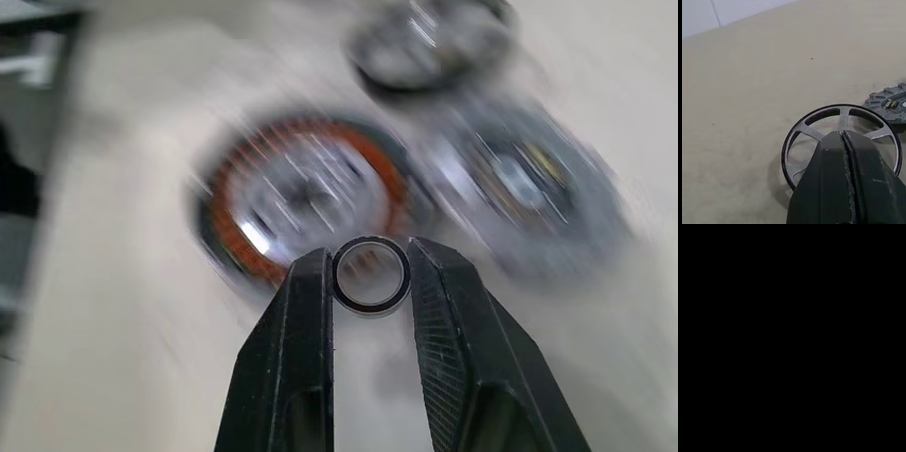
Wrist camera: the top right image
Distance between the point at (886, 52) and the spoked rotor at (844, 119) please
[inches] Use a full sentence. The distance of the point at (886, 52) from the spoked rotor at (844, 119) is about 8.1 inches.
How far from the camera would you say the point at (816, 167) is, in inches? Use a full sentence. The range from the camera to the point at (816, 167) is 2.9 inches.
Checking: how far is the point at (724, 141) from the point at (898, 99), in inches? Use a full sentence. The direct distance between the point at (724, 141) and the point at (898, 99) works out to 6.7 inches.
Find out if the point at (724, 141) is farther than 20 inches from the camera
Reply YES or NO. NO
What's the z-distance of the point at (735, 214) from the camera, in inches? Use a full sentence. Seen from the camera, the point at (735, 214) lies at a depth of 7.5 inches.
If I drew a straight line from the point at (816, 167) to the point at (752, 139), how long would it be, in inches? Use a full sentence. A straight line from the point at (816, 167) to the point at (752, 139) would be 7.6 inches long.
